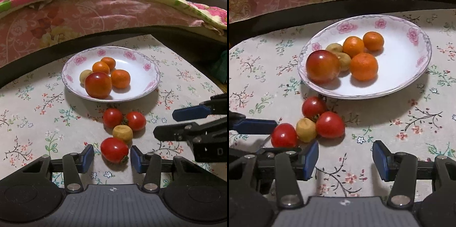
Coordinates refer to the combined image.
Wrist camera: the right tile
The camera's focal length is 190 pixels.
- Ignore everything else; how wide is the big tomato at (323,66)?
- 0.043 metres.
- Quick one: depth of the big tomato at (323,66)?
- 0.217 metres.
